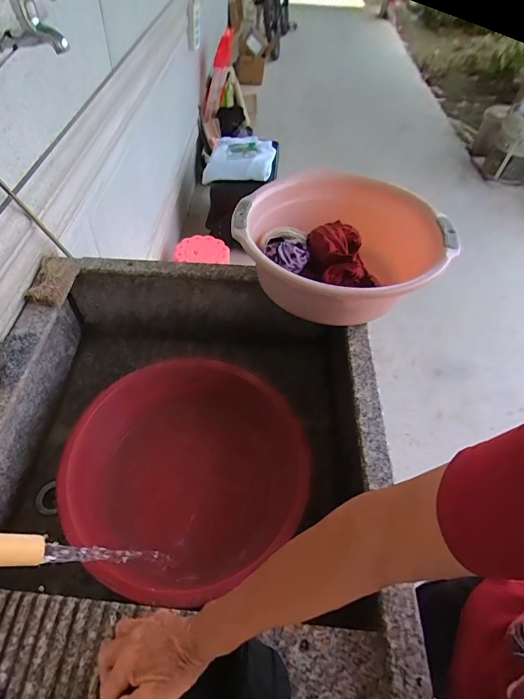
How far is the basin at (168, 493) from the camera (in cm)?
64.1
